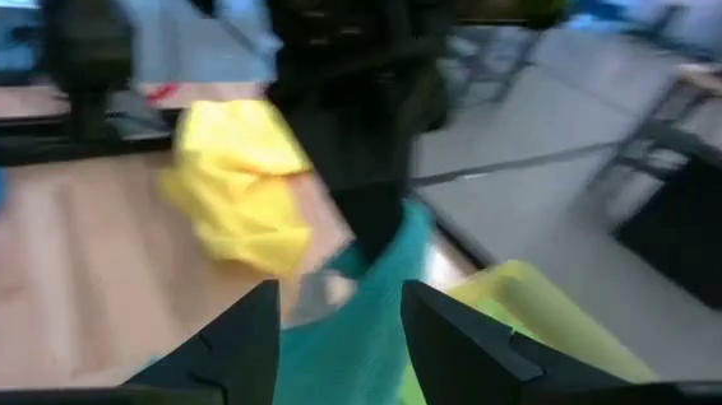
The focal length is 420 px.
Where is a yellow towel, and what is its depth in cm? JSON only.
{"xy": [239, 152], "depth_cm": 52.0}
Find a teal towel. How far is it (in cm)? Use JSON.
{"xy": [343, 353], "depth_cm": 15.4}
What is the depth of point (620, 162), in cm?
259.1
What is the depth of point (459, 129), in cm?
285.3
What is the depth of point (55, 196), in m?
0.441
